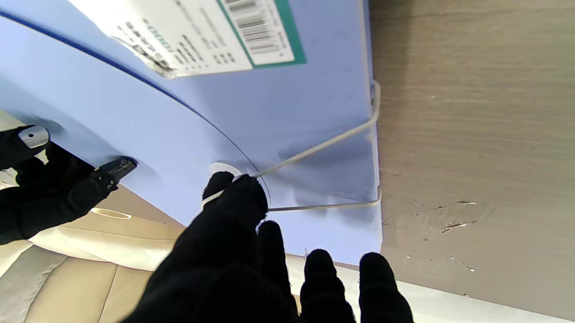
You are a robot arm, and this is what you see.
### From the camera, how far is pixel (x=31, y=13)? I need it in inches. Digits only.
3.5

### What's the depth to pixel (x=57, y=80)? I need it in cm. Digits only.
12.4

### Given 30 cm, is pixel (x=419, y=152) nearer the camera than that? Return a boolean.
True

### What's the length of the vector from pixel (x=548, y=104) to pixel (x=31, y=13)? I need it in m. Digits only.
0.199

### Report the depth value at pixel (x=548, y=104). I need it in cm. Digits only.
9.2

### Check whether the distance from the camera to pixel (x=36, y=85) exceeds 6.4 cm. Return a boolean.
True

